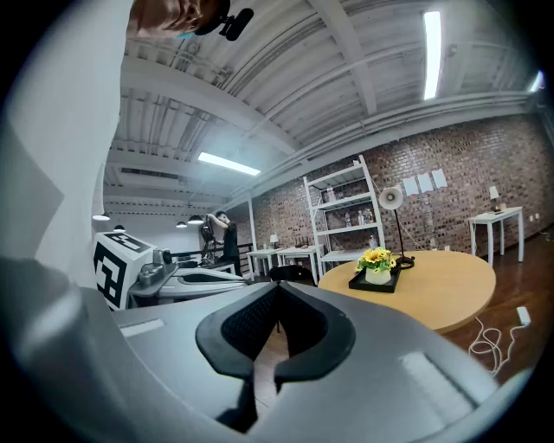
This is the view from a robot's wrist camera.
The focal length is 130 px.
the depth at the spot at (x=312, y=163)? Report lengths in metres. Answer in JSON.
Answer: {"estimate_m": 2.71}
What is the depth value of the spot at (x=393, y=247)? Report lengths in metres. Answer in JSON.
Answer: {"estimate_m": 1.73}
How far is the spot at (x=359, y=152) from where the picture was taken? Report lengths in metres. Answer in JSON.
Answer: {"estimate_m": 2.09}
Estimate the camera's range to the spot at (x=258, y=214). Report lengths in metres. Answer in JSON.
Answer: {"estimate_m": 3.77}
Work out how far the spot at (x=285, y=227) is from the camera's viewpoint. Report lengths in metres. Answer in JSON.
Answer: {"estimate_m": 3.16}
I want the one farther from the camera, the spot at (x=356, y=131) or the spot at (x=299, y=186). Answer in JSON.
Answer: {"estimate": "spot at (x=299, y=186)"}
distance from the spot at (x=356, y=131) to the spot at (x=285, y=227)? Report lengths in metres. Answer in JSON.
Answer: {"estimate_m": 2.47}
